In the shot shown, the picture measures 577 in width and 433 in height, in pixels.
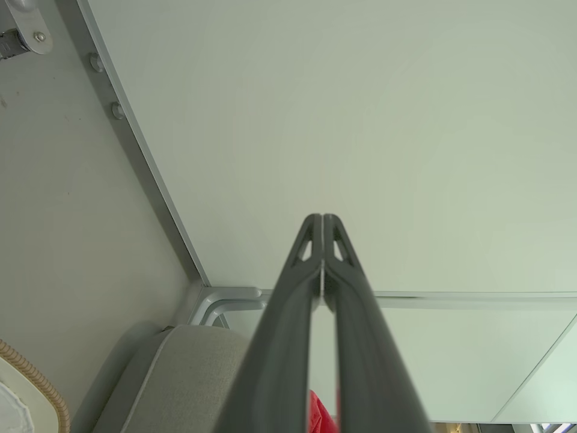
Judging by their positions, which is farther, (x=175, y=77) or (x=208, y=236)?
(x=208, y=236)

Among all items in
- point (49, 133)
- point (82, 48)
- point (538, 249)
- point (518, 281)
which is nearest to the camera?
point (49, 133)

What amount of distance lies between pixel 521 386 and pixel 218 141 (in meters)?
1.492

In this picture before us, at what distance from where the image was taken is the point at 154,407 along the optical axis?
56.4 centimetres

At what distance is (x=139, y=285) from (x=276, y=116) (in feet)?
1.784

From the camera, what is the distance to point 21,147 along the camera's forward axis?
48.7cm

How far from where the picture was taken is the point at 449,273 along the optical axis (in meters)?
0.784

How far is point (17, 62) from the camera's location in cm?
47.4

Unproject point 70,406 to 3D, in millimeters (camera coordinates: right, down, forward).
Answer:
(-413, 360, 570)

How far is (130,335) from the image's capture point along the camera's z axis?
73.2 cm

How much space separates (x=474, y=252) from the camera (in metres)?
0.718

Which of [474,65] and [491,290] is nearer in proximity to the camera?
[474,65]

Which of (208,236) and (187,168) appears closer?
(187,168)

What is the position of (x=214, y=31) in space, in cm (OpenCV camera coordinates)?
(-12.6, -31.8, 49.7)

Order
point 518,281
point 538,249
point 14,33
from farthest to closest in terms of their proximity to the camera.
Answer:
point 518,281 > point 538,249 > point 14,33

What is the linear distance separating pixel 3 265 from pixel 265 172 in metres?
0.470

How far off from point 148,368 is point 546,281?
1.019 meters

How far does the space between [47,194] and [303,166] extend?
18.76 inches

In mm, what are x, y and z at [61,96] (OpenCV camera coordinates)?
(-421, -223, 552)

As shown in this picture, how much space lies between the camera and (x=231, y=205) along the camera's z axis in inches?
29.26

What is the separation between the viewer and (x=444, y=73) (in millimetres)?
473

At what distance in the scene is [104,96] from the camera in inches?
25.53

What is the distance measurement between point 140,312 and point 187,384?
0.264 meters
